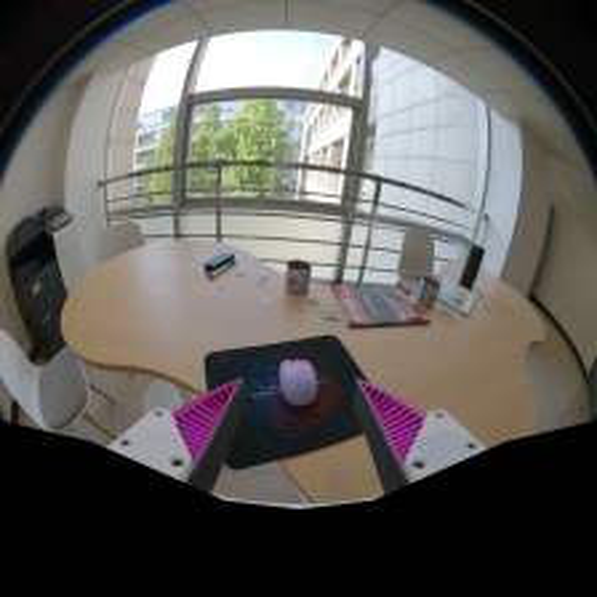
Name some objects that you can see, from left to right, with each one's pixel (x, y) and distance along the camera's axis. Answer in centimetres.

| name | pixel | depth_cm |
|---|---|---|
| white chair | [113, 241] | 105.6 |
| white chair | [161, 393] | 108.5 |
| black mouse pad | [267, 430] | 32.5 |
| pink computer mouse | [297, 377] | 37.5 |
| patterned mug | [297, 273] | 64.7 |
| red magazine | [361, 305] | 66.7 |
| white chair | [417, 259] | 161.0 |
| black cylindrical bottle | [475, 254] | 82.3 |

